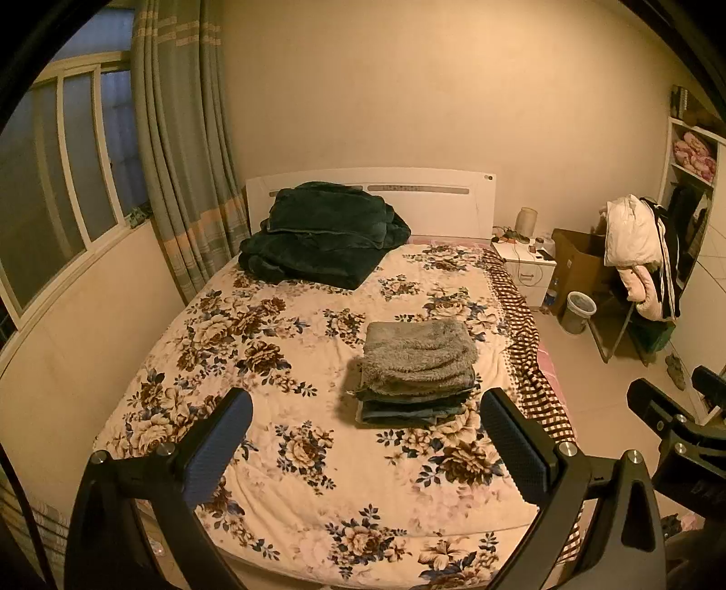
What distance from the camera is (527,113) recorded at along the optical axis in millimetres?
1393

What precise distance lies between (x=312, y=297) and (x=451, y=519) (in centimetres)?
116.0

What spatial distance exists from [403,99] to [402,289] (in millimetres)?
1350

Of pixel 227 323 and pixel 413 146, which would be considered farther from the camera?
pixel 413 146

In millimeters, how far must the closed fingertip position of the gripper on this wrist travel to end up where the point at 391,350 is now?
617

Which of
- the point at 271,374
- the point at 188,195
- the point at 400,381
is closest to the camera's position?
the point at 400,381

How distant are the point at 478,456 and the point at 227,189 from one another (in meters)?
2.291

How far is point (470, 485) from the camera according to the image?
2.098 feet

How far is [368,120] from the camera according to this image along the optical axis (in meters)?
1.651

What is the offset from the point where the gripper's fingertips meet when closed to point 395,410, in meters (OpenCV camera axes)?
(0.093, 0.276, 0.646)

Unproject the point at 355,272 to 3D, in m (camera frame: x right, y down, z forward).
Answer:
(-0.045, -0.174, 1.475)

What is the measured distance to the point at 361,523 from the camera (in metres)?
0.593

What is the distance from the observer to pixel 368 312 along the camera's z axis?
130.5 cm

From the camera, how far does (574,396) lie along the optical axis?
4.358 ft

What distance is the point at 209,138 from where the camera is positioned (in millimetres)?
1484

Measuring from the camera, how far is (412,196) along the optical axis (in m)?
1.886

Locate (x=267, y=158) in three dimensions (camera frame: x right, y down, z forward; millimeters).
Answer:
(-762, -1164, 1877)

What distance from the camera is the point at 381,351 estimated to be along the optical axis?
2.431ft

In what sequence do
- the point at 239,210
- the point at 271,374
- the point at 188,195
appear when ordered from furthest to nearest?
the point at 239,210 → the point at 188,195 → the point at 271,374

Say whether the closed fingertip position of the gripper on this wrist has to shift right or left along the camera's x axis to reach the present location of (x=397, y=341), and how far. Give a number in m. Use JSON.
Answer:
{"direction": "right", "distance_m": 0.095}

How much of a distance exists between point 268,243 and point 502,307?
1322 millimetres

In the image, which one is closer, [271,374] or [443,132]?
[271,374]

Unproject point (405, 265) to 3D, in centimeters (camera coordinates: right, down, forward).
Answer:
(24.9, -23.9, 164.4)

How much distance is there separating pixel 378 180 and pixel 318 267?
88.5 centimetres

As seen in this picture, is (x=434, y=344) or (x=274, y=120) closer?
(x=434, y=344)

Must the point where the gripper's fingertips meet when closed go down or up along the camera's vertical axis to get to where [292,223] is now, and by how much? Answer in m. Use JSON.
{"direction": "up", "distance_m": 0.529}

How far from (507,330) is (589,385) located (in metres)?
1.005
